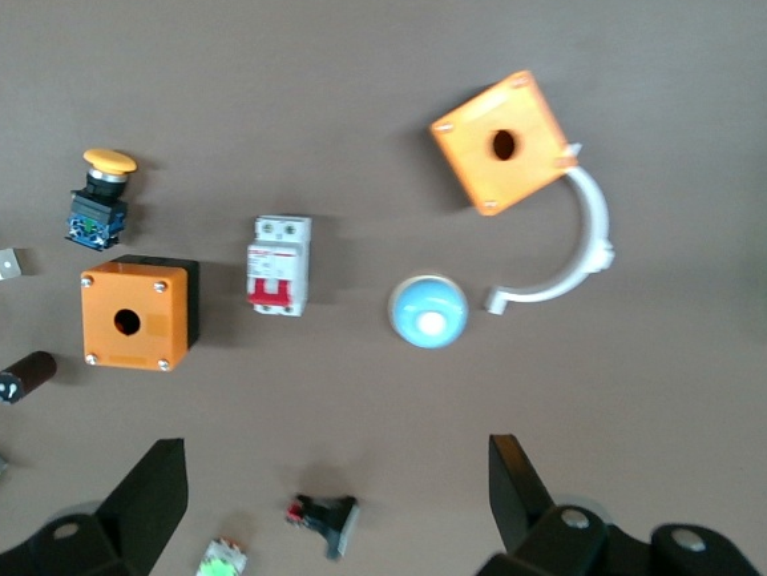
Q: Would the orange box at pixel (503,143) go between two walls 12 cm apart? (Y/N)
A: Y.
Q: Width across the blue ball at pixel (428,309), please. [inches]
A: Maybe 2.5 in.
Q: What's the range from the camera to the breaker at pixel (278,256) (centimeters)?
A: It's about 38.3 cm away.
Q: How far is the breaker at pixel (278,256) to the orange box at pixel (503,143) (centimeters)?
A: Somewhere around 18.3 cm.
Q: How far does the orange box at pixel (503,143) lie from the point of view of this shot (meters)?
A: Roughly 0.368 m.
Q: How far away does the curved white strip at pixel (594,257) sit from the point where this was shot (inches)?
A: About 16.6 in.
